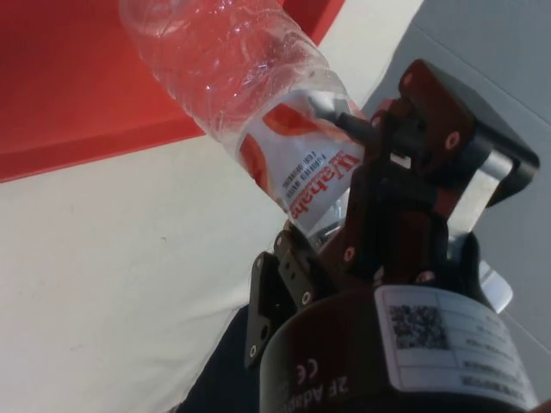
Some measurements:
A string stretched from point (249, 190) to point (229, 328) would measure 0.44 meters.
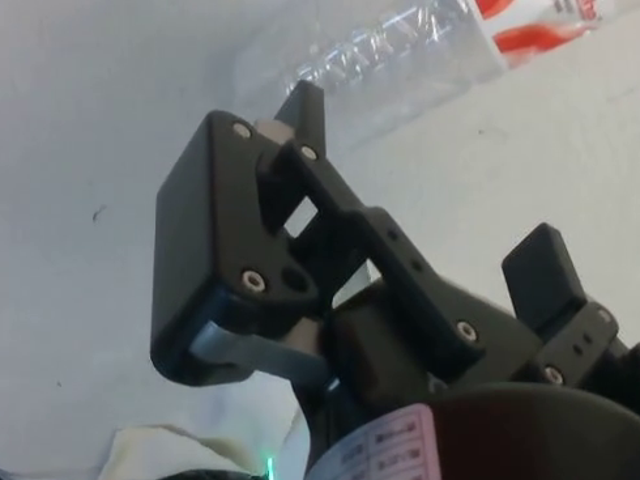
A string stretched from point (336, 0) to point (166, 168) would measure 0.14 meters.
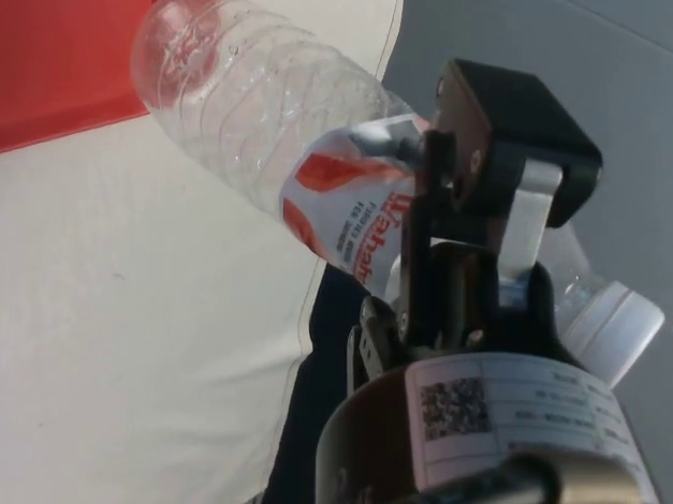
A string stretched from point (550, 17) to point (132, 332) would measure 0.88 meters.
